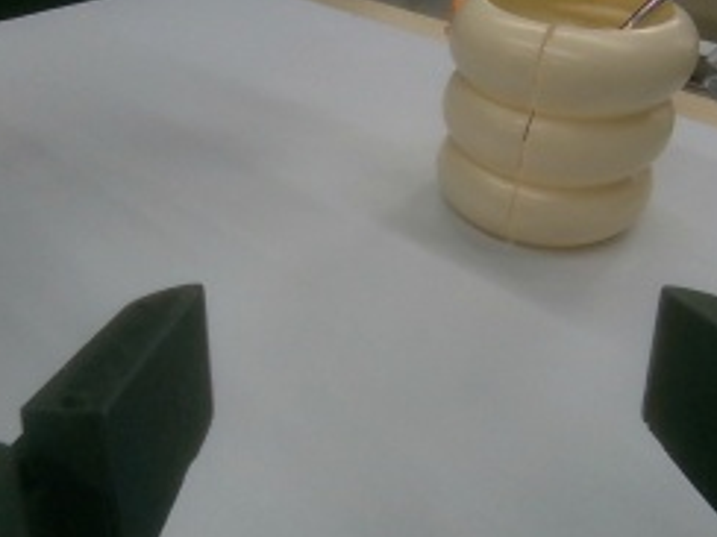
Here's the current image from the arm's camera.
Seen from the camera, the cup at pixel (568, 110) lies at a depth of 25.2 centimeters.
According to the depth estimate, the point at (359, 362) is 24.4 centimeters from the camera.
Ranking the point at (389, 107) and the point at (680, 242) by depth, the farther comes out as the point at (389, 107).
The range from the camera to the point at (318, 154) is 36.8 centimeters.
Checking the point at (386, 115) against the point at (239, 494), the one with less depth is the point at (239, 494).
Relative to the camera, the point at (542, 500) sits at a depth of 19.9 centimeters.
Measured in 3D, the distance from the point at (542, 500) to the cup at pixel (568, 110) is 14.8 centimeters.
